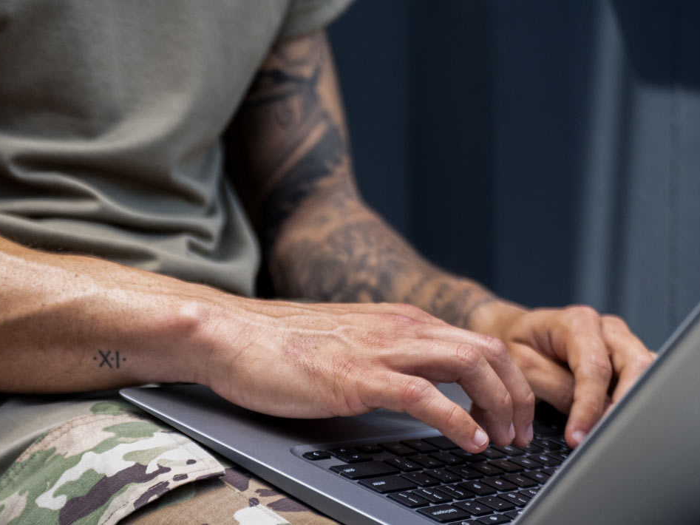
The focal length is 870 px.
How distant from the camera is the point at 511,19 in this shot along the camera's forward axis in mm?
1522

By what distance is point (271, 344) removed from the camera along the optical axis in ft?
1.91

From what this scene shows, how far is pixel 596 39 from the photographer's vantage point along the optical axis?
142 centimetres

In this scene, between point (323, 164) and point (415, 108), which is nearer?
point (323, 164)

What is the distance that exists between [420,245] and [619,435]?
4.63 ft

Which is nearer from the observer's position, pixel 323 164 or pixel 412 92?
pixel 323 164

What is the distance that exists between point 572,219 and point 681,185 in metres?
0.20

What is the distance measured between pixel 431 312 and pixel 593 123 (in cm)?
60

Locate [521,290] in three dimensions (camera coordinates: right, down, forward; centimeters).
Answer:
(30, 5, 158)

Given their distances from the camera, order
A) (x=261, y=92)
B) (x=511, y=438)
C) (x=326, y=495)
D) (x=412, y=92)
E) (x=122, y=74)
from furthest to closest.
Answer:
(x=412, y=92)
(x=261, y=92)
(x=122, y=74)
(x=511, y=438)
(x=326, y=495)

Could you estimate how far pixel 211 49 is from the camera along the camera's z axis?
36.3 inches

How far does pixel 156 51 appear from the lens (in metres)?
0.89

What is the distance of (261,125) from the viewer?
3.90ft

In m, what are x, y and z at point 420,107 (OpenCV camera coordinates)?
(0.14, -0.31, 1.76)

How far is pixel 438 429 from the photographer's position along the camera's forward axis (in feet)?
1.83

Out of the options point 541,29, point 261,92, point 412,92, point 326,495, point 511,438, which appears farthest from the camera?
point 412,92

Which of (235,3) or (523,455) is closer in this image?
(523,455)

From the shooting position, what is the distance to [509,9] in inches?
59.8

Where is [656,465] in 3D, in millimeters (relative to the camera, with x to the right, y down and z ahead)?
(146, 97, 433)

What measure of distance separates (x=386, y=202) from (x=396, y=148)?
111mm

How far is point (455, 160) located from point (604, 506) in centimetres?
129

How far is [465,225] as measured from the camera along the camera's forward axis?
167cm

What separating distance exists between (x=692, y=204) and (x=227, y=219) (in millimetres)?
704
